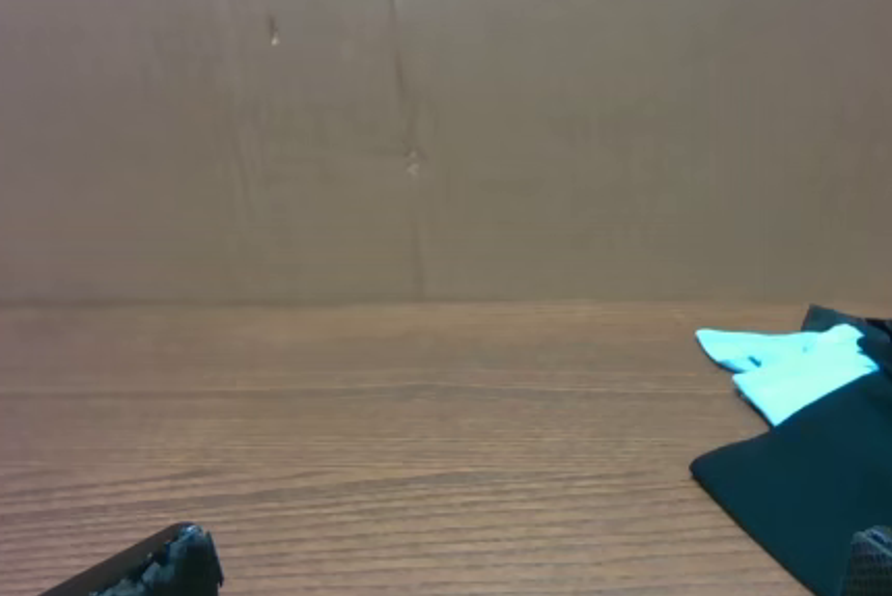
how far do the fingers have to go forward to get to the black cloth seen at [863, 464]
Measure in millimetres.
Still 239 millimeters.
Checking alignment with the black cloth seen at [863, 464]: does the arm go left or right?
Easy: right.
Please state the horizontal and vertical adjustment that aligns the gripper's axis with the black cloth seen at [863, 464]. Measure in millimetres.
It's 187 millimeters to the right and 162 millimeters down.
